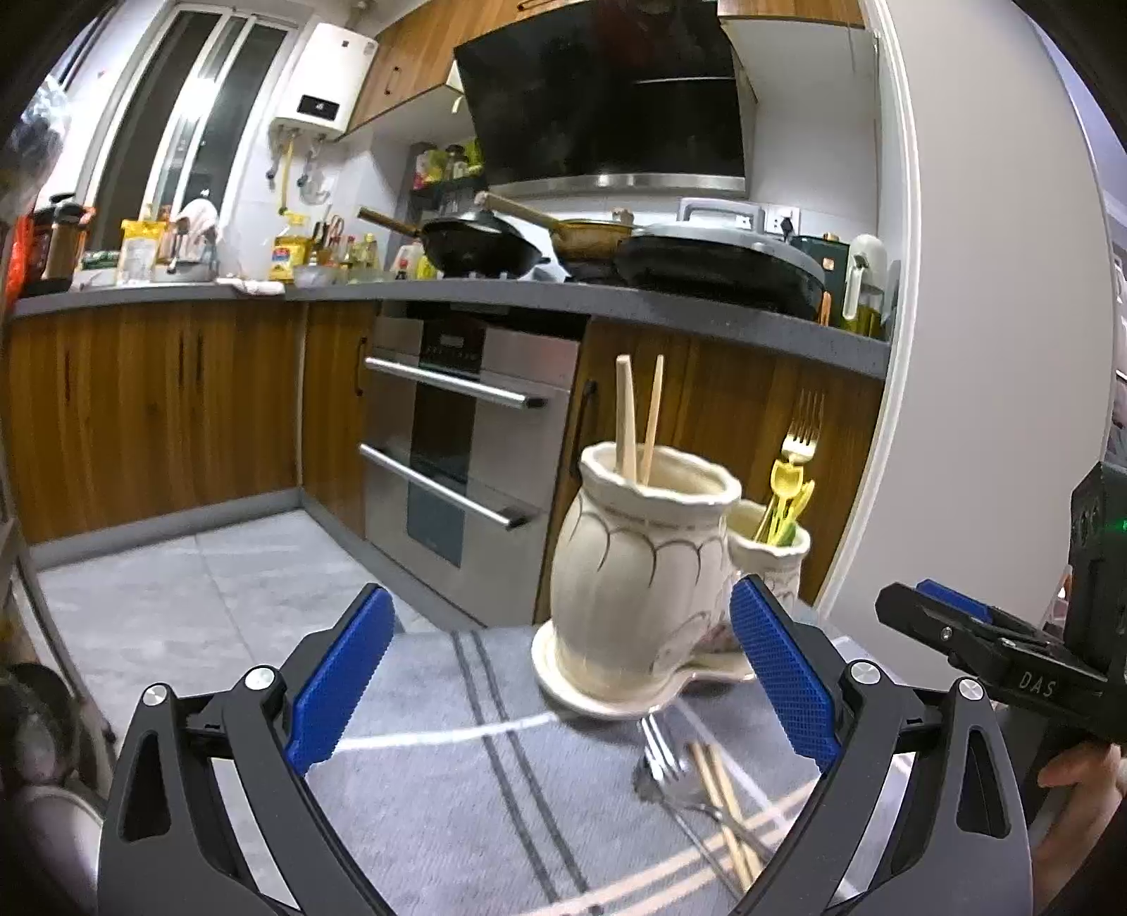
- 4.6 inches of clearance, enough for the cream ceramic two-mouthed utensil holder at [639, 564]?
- yes
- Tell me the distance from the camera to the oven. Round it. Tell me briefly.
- I'd estimate 30 inches.
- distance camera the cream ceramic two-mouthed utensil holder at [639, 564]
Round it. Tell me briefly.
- Maybe 8 inches.
